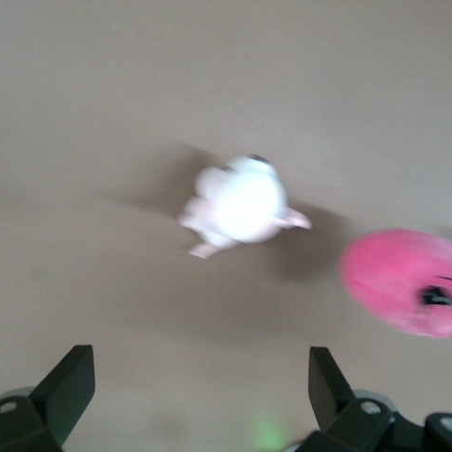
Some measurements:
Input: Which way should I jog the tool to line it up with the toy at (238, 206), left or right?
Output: Right
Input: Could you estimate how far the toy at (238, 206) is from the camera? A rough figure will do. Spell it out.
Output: Forty-five centimetres
